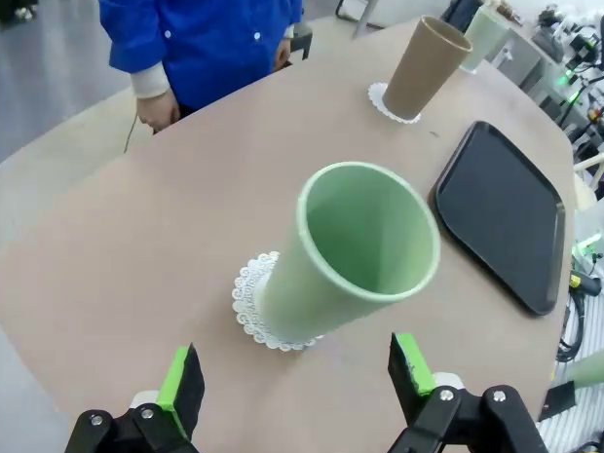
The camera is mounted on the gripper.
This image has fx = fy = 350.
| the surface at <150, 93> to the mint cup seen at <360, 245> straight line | 20.6 in |
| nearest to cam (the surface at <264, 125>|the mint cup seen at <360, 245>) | The mint cup seen at <360, 245> |
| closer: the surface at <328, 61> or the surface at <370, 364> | The surface at <370, 364> |
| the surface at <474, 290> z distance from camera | 15.6 in |
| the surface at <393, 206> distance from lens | 8.8 in |
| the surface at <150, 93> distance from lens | 22.7 in |
